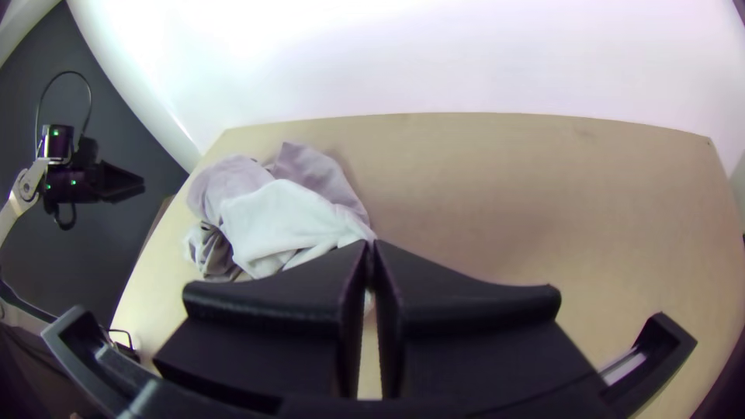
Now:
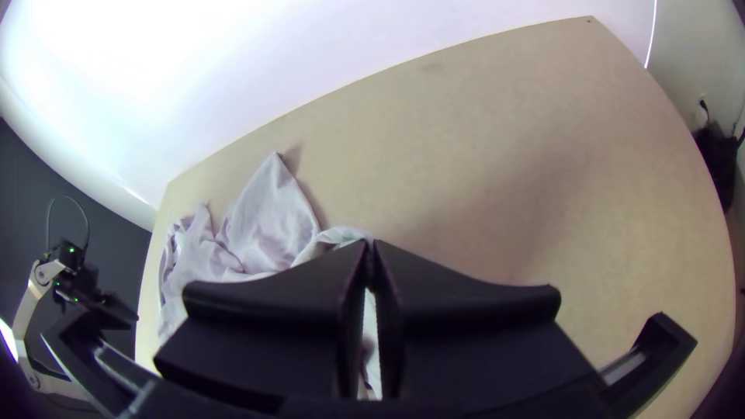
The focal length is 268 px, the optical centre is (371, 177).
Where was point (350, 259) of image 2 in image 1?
on the gripper
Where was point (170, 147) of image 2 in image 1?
[246, 93]
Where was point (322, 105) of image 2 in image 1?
[461, 122]
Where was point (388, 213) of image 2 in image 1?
[534, 282]
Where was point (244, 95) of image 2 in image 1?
[369, 73]
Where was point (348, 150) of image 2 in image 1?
[495, 190]
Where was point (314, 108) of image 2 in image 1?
[450, 121]
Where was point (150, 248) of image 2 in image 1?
[183, 188]
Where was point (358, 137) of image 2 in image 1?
[508, 180]
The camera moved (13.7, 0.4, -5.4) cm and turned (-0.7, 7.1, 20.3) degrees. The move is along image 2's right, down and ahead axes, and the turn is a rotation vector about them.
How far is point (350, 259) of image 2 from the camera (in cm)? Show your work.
In image 1: it moves with the camera, so can't triangulate
Depth by eye: about 7.7 cm
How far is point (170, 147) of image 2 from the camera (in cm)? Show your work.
In image 1: (246, 93)
Lens distortion: too large to triangulate
Depth by eye: about 59.8 cm
